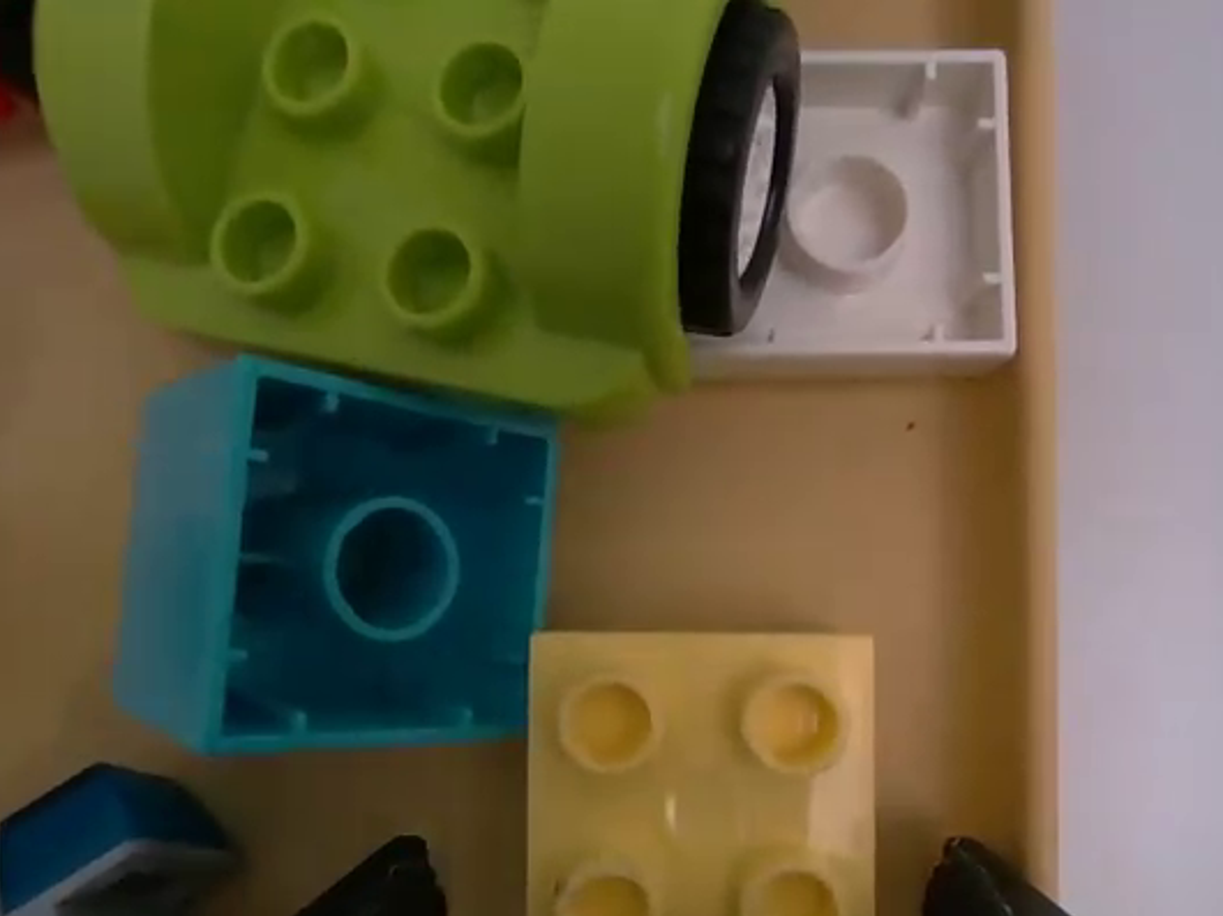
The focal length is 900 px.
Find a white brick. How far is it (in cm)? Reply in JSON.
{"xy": [935, 208], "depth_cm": 9.5}
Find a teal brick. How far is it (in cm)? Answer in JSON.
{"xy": [391, 568], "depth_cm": 8.7}
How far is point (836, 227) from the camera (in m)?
0.094
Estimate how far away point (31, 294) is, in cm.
10.5
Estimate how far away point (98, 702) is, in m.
0.103
